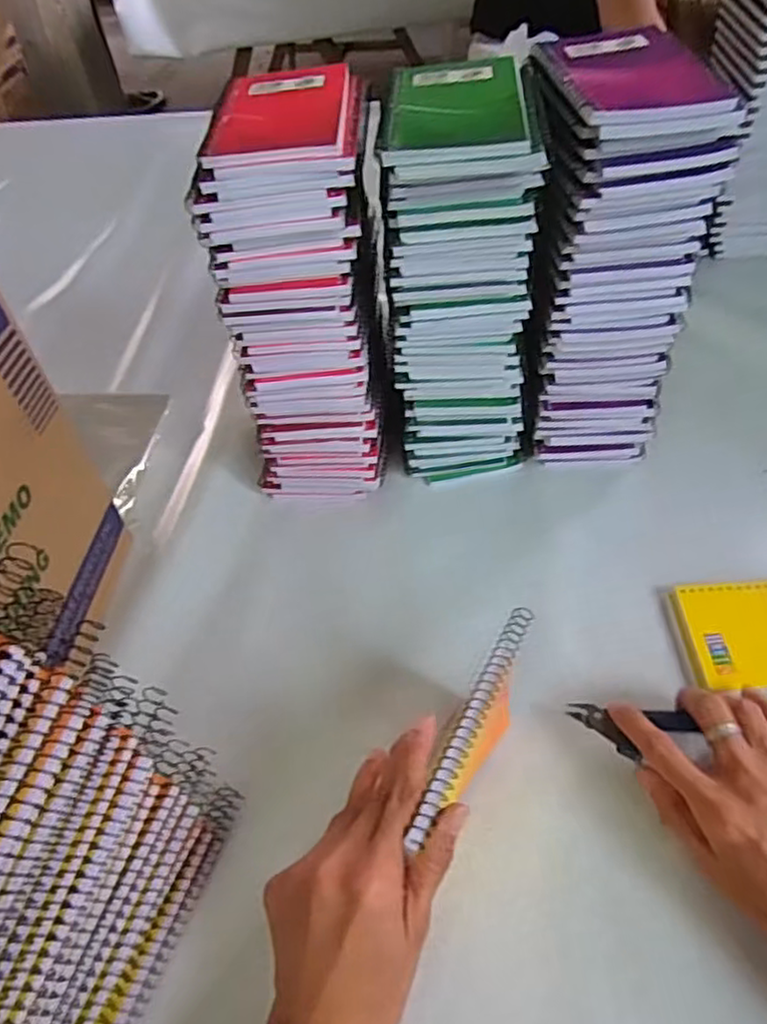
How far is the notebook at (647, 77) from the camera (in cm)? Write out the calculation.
Endpoints: (532, 54), (737, 106)
Real span ≈ 12.6 cm
Span in the image = sqrt((737 - 532)^2 + (106 - 54)^2) = 211 px
Focal length ≈ 690 px
Distance from the camera = focal length * real span / span in the image = 690 * 12.6 / 211 = 41.2 cm
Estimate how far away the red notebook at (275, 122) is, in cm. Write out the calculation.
Endpoints: (208, 130), (347, 112)
Real span ≈ 8.7 cm
Span in the image = sqrt((347 - 208)^2 + (130 - 112)^2) = 140 px
Distance from the camera = focal length * real span / span in the image = 690 * 8.7 / 140 = 42.9 cm
